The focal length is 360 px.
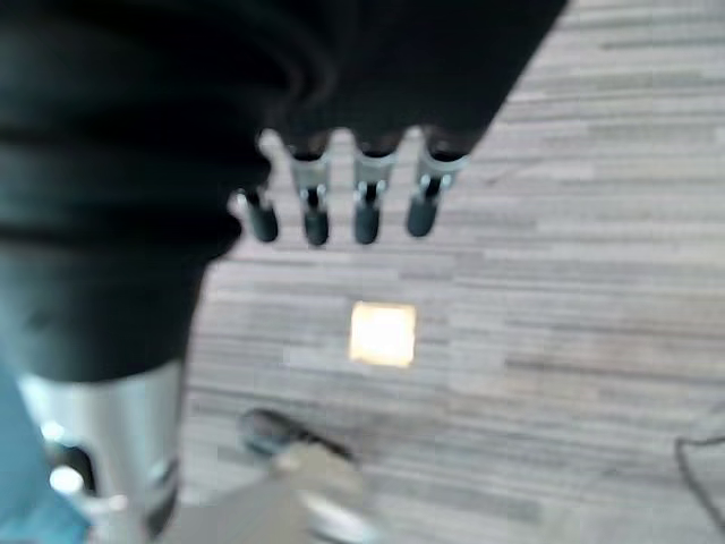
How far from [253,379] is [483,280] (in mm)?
417

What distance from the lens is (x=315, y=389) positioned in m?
0.590

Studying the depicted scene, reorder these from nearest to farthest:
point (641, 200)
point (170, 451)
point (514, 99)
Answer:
point (170, 451) → point (641, 200) → point (514, 99)

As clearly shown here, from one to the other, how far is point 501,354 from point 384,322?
182mm

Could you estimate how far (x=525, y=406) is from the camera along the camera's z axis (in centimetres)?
51.7

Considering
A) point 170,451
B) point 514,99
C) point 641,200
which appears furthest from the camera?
point 514,99

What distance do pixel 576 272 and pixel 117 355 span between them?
23.89 inches

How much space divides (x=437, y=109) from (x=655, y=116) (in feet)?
2.247

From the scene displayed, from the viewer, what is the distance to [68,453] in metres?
0.072

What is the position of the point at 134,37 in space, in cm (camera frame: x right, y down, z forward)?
(-2.7, -3.2, 4.5)

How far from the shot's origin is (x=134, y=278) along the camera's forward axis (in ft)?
0.200

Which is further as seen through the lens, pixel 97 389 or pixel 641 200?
pixel 641 200

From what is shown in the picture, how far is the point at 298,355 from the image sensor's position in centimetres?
61.2

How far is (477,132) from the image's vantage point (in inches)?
3.70

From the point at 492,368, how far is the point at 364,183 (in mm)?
476

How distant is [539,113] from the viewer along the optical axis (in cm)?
59.9

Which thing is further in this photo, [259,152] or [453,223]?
[453,223]

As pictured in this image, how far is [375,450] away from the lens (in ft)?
1.796

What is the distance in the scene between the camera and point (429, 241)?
1.993 feet

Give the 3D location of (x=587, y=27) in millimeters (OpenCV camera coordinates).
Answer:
(421, -456, 619)

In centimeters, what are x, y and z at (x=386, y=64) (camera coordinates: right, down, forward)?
(0.8, -4.3, 6.8)

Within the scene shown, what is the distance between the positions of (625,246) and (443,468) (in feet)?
1.376

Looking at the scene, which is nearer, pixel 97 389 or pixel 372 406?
pixel 97 389
